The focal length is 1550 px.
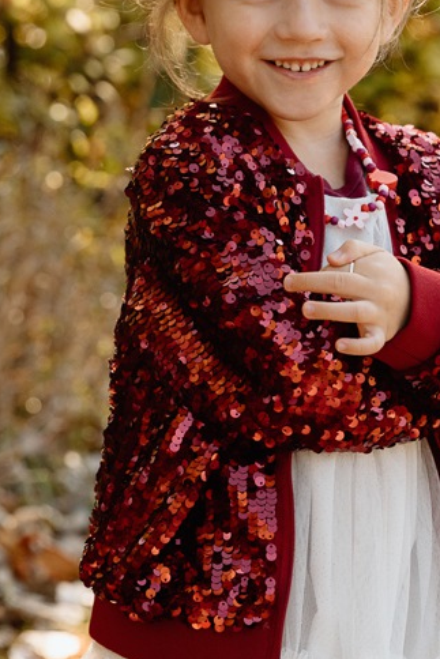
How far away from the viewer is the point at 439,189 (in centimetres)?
201

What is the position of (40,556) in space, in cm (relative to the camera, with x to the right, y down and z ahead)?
(-45, 56, 388)

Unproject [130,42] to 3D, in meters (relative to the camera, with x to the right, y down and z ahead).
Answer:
(-0.31, -0.99, 5.36)

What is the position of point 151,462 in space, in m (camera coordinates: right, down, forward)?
(-0.08, 0.16, 1.89)

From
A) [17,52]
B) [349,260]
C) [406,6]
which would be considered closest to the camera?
[349,260]

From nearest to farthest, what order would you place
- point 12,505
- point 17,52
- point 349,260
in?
point 349,260 < point 12,505 < point 17,52

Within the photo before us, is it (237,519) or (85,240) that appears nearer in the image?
(237,519)

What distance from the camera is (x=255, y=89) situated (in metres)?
1.93

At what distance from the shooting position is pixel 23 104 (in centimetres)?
493

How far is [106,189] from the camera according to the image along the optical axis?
16.6ft

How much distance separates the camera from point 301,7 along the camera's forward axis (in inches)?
73.1

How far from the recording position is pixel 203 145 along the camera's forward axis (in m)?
1.90

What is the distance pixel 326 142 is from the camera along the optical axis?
6.63 ft

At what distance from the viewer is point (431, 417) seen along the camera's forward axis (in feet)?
6.25

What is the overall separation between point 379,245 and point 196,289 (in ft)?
0.81

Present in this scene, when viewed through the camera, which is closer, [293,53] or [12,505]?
[293,53]

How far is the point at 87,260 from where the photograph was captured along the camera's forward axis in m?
4.56

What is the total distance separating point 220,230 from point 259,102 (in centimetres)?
20

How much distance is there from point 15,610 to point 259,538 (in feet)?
6.41

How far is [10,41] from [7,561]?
2.09m

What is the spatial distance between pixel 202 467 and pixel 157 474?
6 centimetres

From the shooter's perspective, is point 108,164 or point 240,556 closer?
point 240,556

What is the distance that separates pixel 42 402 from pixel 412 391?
9.08 ft
